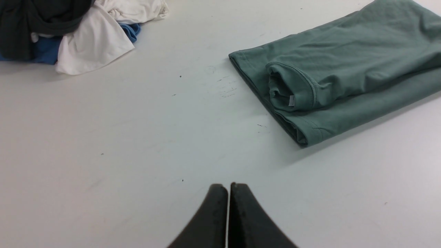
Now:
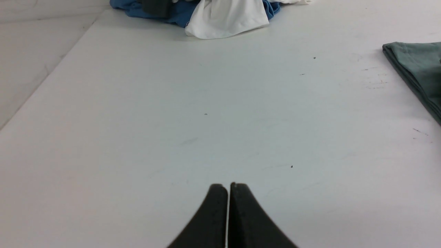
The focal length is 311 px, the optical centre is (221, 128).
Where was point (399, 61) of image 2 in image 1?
[241, 68]
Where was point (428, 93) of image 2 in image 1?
[262, 93]
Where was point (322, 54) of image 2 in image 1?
[185, 71]
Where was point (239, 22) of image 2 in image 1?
[107, 53]
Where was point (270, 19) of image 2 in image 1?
[134, 42]
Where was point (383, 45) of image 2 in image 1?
[229, 55]
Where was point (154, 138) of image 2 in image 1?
[62, 191]
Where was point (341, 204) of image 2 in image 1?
hidden
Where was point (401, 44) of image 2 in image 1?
[240, 53]
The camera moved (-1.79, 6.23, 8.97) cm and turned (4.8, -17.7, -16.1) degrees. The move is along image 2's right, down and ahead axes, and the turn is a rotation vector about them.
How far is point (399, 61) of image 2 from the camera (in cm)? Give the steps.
Match in image 1: (241, 68)
Lens distortion: small
Without the rotation = (241, 68) rotated by (-4.8, 17.7, 16.1) degrees = (354, 113)
Parallax in y = 113 - 61 = 52 px
Pixels from centre = 113 - 128 = -15 px
Depth = (focal length * move down - pixels from centre * move ahead) / parallax = (311 * 6.23 - (-15) * 8.97) / 52 = (1937.53 - (-134.55)) / 52 = 2072.08 / 52 = 39.8 cm
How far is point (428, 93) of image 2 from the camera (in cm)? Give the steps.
Match in image 1: (262, 93)
Lens distortion: small
Without the rotation = (262, 93) rotated by (-4.8, 17.7, 16.1) degrees = (371, 145)
Parallax in x = 371 - 428 = -57 px
Pixels from centre = 371 - 221 = 150 px
Depth = (focal length * move right - pixels from centre * move ahead) / parallax = (311 * (-1.79) - 150 * 8.97) / (-57) = (-556.69 - 1345.5) / (-57) = -1902.19 / (-57) = 33.4 cm
